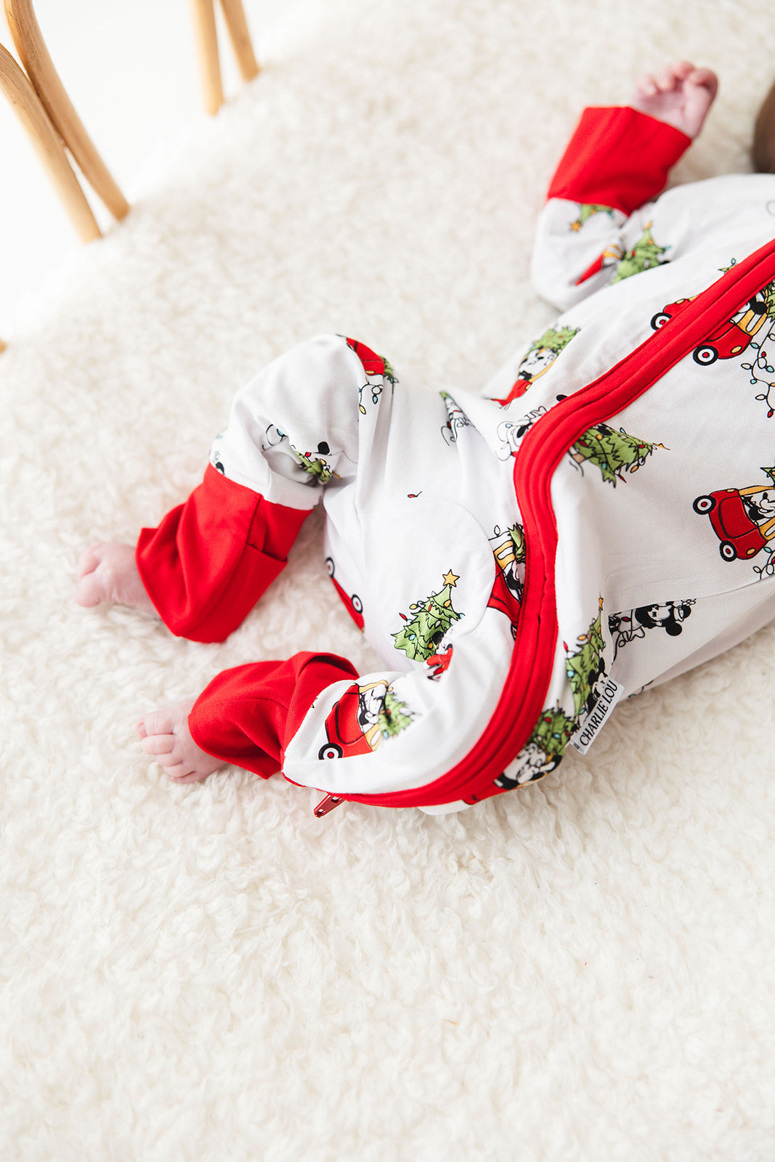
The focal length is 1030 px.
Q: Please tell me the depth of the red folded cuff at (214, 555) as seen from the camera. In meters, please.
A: The camera is 0.418 meters from the red folded cuff at (214, 555).
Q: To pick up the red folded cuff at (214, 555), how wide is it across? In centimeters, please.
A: Somewhere near 6.3 centimeters.
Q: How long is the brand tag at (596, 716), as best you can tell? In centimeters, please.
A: About 2.9 centimeters.
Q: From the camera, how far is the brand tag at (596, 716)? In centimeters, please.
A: 38.2 centimeters from the camera.
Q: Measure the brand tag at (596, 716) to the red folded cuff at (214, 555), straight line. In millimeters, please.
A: Estimated: 164 millimeters.
